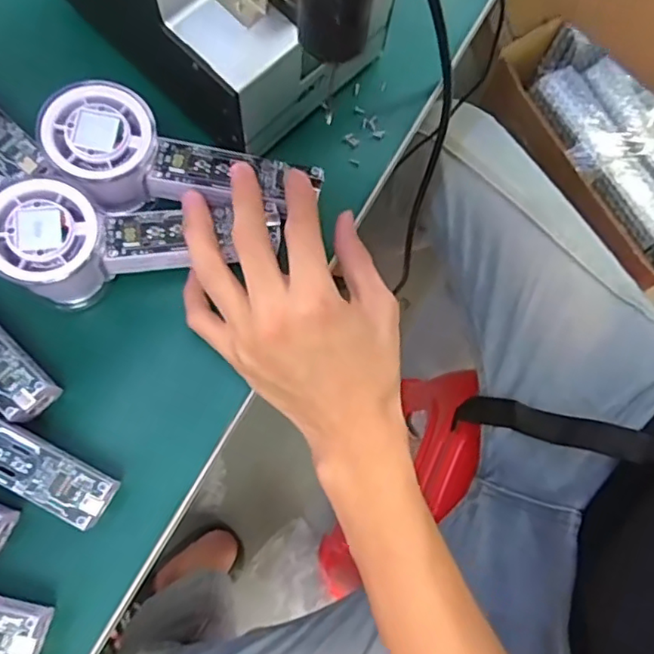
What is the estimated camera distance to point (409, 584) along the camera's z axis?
29.6 cm

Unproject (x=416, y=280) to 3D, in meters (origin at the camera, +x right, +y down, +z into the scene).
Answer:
(0.168, -0.087, 1.128)

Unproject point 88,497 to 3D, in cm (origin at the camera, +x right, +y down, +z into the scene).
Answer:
(-11.6, 8.3, 29.4)

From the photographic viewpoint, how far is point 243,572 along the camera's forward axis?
1011mm

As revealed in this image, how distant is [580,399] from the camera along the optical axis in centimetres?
50.9

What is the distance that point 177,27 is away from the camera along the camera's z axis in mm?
301

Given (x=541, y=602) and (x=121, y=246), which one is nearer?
(x=121, y=246)

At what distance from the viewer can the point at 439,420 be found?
28.41 inches

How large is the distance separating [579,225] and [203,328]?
0.425 m

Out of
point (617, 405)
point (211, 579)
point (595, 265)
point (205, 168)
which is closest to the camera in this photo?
point (205, 168)

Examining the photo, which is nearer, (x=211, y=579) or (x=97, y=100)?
(x=97, y=100)

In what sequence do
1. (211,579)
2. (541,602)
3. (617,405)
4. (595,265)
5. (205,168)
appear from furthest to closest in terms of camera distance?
(211,579) → (595,265) → (617,405) → (541,602) → (205,168)

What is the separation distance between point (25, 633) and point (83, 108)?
10.15 inches

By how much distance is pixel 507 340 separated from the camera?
54.3cm

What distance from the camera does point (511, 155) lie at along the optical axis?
0.624 metres

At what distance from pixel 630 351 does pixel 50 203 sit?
46.2 cm

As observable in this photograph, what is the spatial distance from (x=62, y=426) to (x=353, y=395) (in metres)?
0.160

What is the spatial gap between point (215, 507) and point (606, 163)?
31.67 inches

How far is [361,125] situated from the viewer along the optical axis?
0.384 meters

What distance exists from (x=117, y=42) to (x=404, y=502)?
32.6 cm

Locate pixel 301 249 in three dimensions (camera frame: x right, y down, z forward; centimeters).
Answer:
(-1.3, -3.9, 30.5)

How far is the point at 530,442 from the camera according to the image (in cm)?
50.4

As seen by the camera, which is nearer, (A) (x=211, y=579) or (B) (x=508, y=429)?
(B) (x=508, y=429)
